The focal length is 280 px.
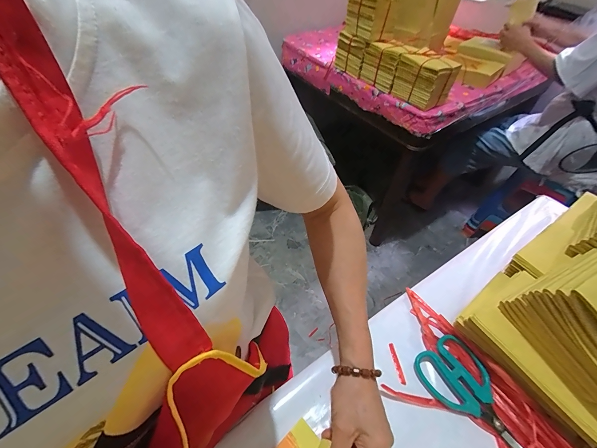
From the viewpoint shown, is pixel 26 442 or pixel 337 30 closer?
pixel 26 442

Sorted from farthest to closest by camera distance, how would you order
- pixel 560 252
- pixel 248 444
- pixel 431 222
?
pixel 431 222 > pixel 560 252 > pixel 248 444

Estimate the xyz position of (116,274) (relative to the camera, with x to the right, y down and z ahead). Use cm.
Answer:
(-9.1, 2.5, 14.0)

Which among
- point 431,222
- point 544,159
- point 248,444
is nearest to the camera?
point 248,444

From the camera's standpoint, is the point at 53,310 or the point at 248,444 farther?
the point at 248,444

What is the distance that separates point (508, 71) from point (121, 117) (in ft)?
5.416

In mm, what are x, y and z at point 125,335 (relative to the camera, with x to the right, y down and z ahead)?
(-86, 55, 139)

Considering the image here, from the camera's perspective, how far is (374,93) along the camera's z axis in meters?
1.133

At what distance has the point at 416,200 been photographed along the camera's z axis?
1984 millimetres

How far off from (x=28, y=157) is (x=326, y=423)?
0.373 m

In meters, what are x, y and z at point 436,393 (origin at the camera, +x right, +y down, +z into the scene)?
(0.172, 0.211, 0.347)

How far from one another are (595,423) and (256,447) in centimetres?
35.8

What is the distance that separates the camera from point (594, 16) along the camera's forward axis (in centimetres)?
129.6

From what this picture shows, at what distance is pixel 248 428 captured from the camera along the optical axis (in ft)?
1.073

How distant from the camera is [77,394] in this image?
128 millimetres

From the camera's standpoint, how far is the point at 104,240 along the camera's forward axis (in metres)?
0.136

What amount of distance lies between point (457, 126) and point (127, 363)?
5.263 ft

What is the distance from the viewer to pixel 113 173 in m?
0.135

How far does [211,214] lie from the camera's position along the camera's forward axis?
0.172 meters

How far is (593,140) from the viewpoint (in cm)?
103.9

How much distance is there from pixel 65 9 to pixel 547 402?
51.1 centimetres

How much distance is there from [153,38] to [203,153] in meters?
0.060

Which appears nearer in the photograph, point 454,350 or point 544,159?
point 454,350
